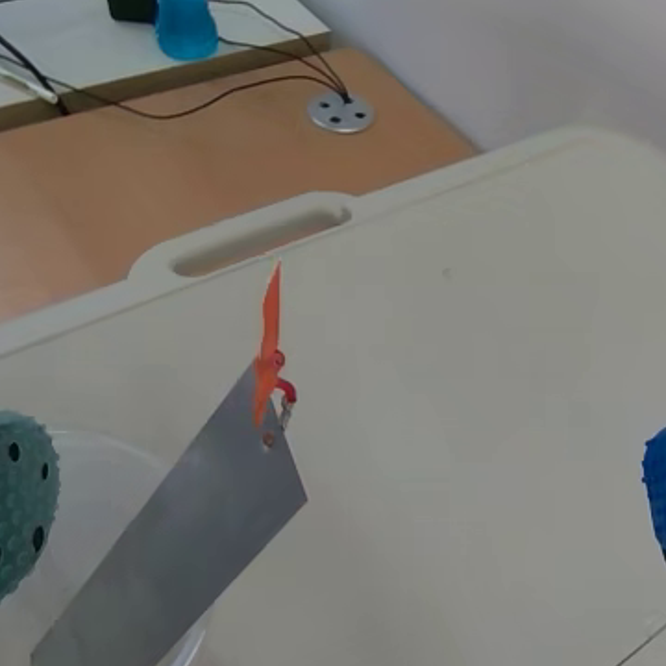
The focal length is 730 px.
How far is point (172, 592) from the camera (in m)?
0.181
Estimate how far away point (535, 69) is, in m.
0.698
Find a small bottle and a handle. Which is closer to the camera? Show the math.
Small bottle: pixel (187, 32), depth: about 80.4 cm
Handle: pixel (248, 235), depth: about 38.9 cm
Compare the depths: 38.9 < 80.4
Closer to the camera: handle
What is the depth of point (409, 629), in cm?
27.0
